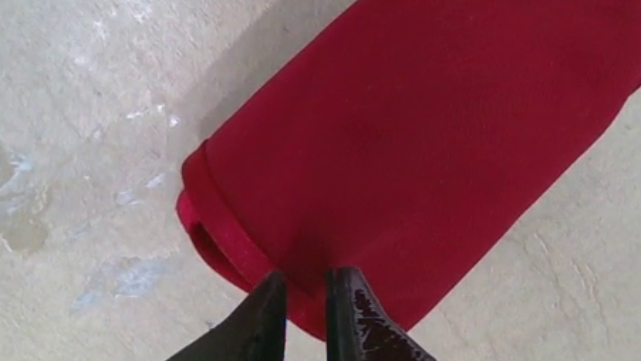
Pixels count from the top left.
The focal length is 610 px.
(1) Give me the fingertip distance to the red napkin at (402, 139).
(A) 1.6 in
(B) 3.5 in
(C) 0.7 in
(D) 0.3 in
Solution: A
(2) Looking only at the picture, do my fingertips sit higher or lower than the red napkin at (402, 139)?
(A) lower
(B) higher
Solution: A
